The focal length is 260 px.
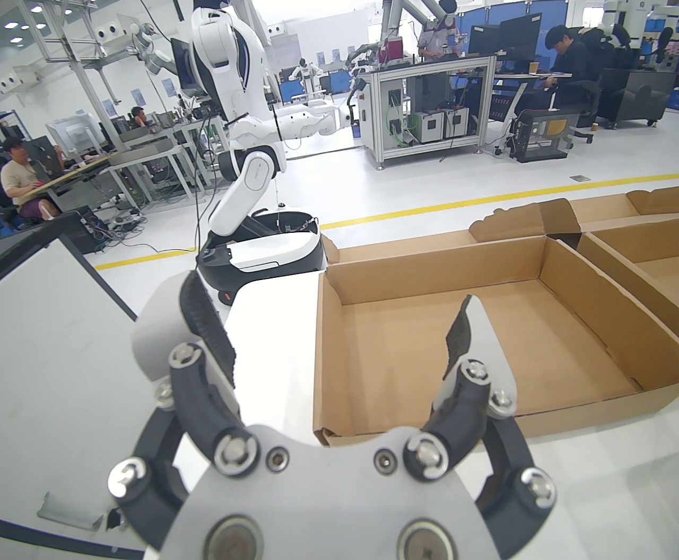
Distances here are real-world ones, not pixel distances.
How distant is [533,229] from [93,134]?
4.55 meters

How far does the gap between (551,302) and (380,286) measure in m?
0.23

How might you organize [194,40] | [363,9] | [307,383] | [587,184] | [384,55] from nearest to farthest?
[307,383] < [194,40] < [587,184] < [384,55] < [363,9]

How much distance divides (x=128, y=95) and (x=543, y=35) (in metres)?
5.87

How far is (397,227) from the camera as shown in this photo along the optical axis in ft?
6.31

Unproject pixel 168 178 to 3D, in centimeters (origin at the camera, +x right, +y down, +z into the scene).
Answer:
(-232.0, -149.3, 351.0)

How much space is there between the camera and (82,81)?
2.65 meters

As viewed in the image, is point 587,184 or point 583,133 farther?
point 583,133

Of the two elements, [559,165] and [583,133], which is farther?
[583,133]

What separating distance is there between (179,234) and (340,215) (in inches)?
65.48

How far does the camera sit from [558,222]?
0.34m

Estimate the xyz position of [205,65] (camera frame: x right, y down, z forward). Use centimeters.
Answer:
(-43.8, -76.0, 83.2)

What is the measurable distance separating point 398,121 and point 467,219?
157.8cm

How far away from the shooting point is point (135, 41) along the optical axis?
243.0 cm

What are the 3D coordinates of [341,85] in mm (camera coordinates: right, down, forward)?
(196, -3841, 4771)

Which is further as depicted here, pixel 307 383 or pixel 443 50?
pixel 443 50

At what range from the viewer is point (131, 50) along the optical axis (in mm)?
2697

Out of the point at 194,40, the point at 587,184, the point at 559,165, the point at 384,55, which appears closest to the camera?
the point at 194,40

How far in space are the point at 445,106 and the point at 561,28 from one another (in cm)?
127.5

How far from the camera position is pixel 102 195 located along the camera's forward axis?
304.3 centimetres

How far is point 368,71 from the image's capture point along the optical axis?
2.48 meters

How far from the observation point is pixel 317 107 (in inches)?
38.88

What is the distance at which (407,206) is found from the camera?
7.050ft
